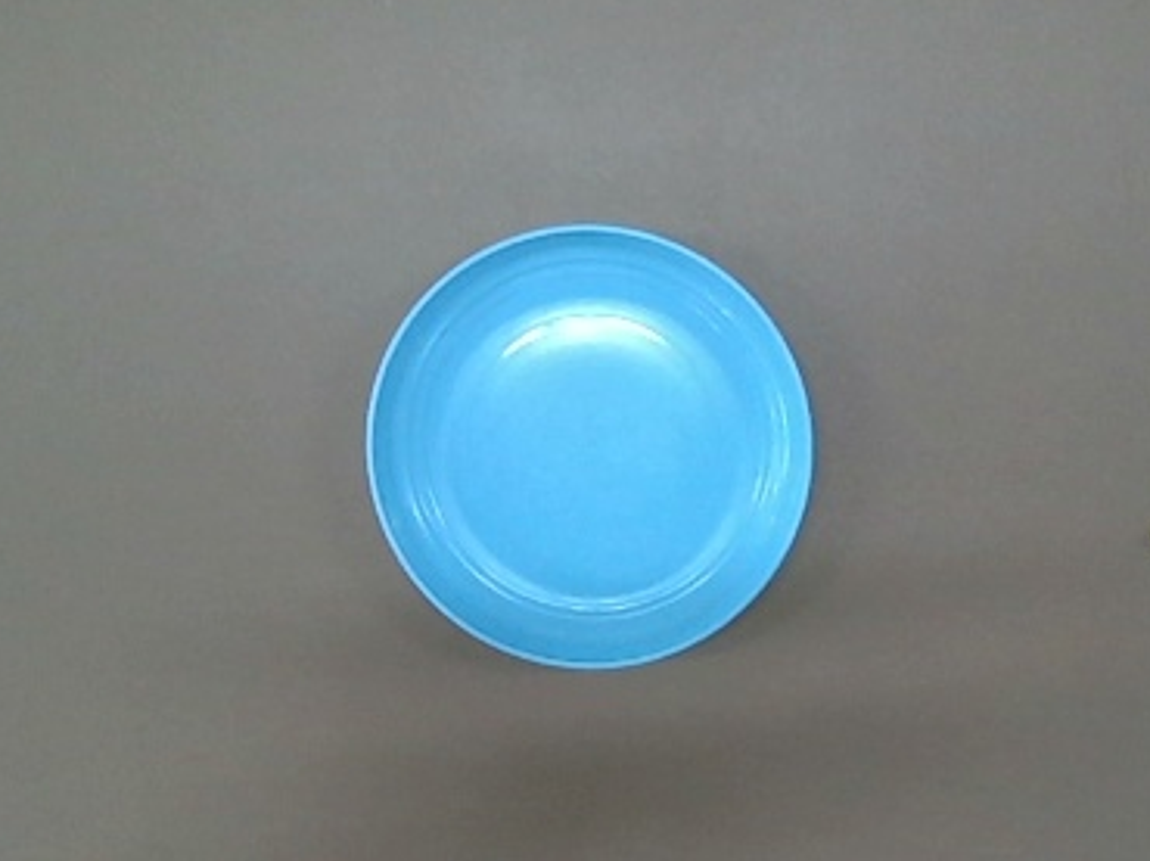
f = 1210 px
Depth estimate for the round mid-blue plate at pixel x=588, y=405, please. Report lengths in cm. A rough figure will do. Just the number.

55

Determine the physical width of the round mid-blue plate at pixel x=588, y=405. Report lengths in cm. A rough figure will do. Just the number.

20

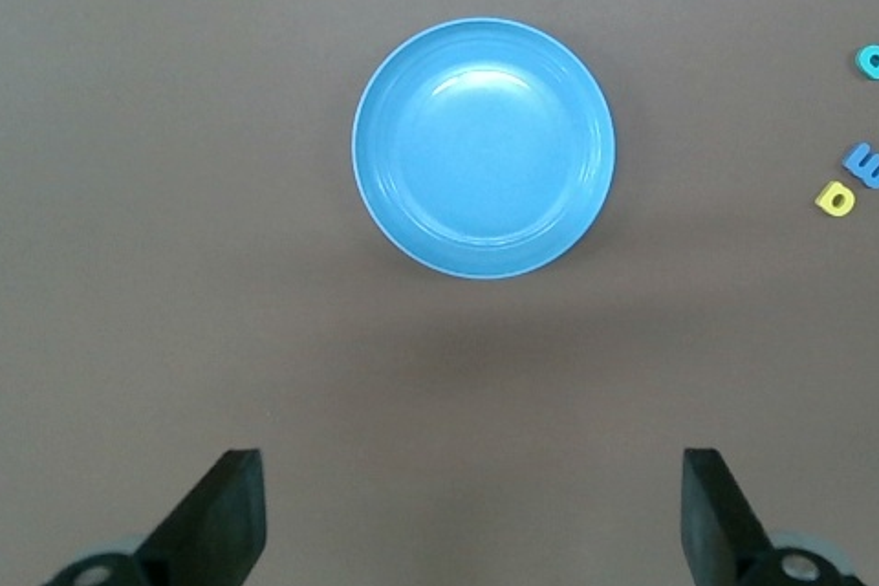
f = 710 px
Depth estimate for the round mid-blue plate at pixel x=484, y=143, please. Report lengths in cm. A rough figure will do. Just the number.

55

